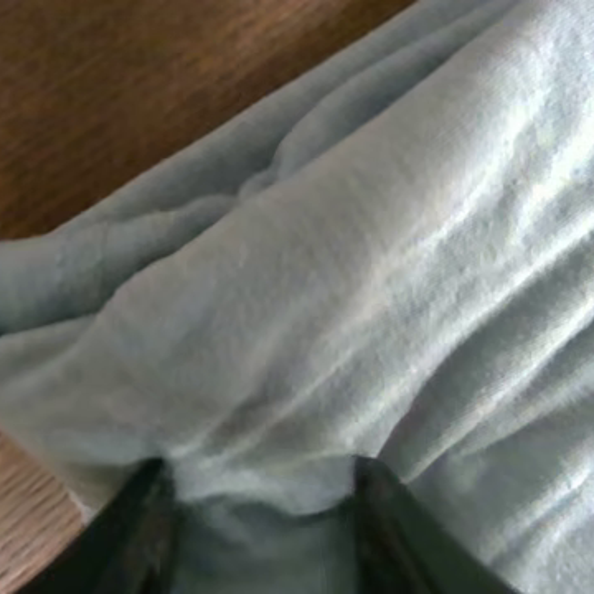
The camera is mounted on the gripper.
<question>Distance between end-effector fingertips and the fabric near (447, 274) (centimetres)?</question>
<answer>5.0</answer>
